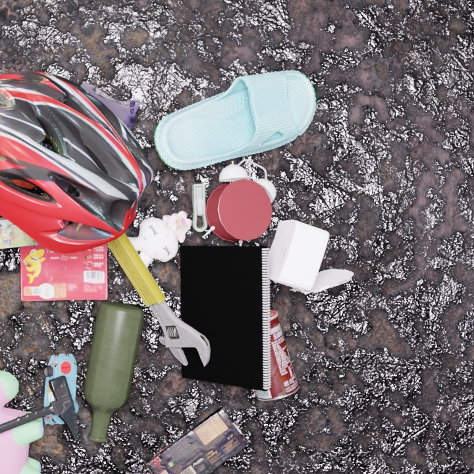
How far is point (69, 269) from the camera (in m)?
0.926
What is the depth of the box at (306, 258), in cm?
90.8
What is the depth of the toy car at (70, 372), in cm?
92.2
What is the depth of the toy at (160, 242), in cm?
93.2
